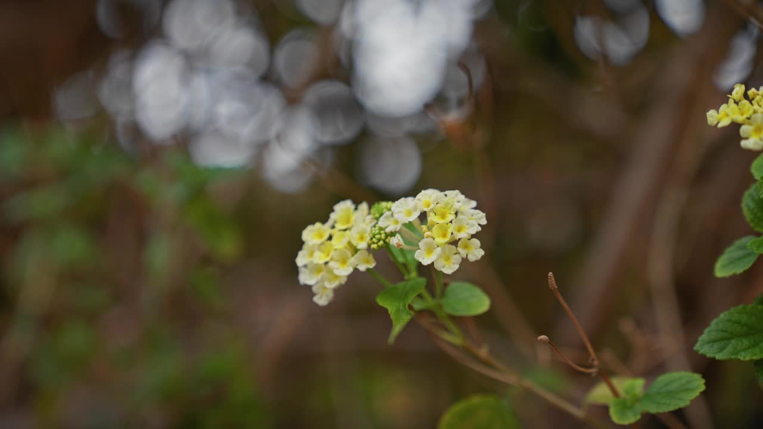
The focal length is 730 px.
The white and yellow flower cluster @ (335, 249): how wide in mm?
23 millimetres
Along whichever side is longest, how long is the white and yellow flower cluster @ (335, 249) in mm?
32 millimetres
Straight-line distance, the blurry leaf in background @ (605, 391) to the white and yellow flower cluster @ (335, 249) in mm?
104 millimetres
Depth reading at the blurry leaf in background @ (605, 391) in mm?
241 millimetres
